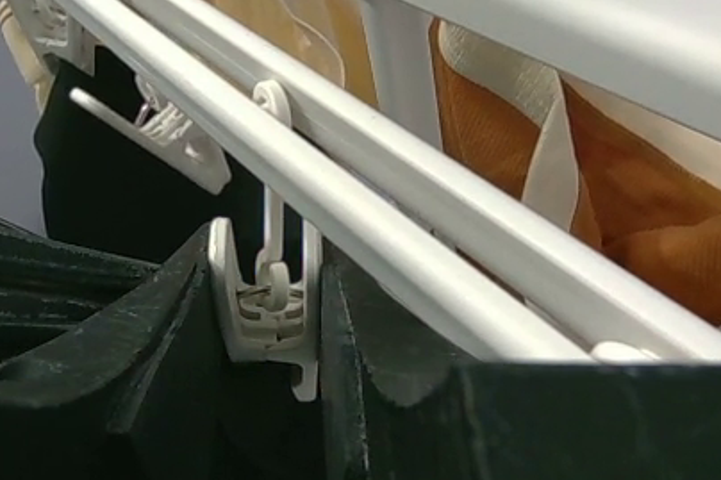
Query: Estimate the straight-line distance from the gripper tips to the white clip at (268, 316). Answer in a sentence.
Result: Right now, the white clip at (268, 316) is 1.6 centimeters from the gripper tips.
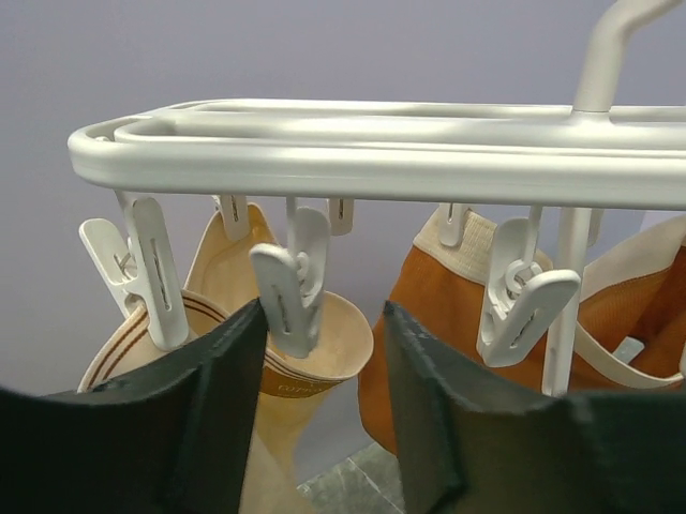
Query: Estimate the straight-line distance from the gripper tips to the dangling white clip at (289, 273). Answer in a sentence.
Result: Right now, the dangling white clip at (289, 273) is 3.5 centimeters from the gripper tips.
